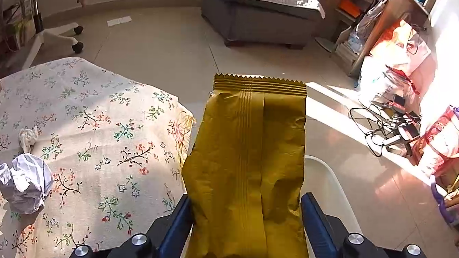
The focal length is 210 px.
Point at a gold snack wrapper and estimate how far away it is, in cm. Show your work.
Location: (248, 173)
Edges: (184, 183), (302, 184)
Apparent size = √((302 − 184)² + (184 − 183)²) = 118 px
Physical size ≈ 6.3 cm
Depth = focal length × physical size ÷ apparent size = 210 × 6.3 ÷ 118 = 11.2 cm
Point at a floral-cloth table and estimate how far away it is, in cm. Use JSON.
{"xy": [91, 132], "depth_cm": 23.5}
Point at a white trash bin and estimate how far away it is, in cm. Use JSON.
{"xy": [334, 190], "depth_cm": 29.4}
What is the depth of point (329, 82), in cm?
105.5
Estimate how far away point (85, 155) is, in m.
0.211
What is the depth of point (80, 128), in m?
0.234
